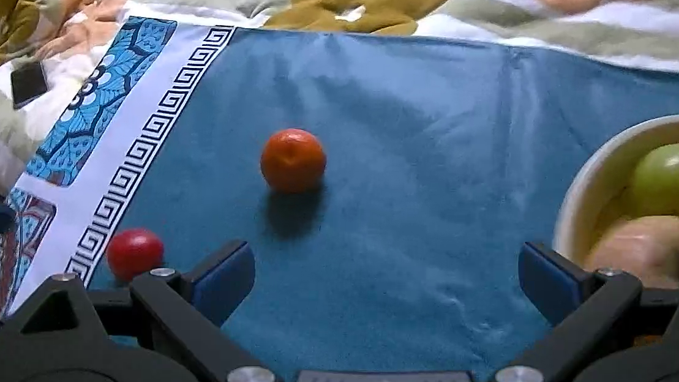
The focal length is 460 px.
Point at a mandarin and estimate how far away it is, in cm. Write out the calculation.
Pixel: (293, 160)
Edges: (259, 161), (326, 161)
Span in the image = 326 − 259 = 67 px
Physical span ≈ 3.7 cm
Depth = focal length × physical span ÷ span in the image = 460 × 3.7 ÷ 67 = 25.4 cm
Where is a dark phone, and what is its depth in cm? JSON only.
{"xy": [29, 84], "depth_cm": 67.7}
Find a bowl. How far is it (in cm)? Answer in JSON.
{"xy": [592, 185], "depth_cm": 20.8}
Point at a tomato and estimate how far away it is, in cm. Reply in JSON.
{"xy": [134, 253], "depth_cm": 22.0}
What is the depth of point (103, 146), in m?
0.299
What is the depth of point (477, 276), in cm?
21.7
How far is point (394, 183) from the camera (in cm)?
25.9
